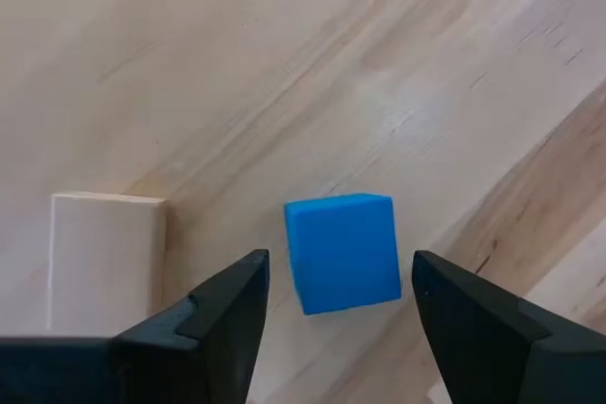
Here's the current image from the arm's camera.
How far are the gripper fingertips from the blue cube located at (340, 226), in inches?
~0.6 in.
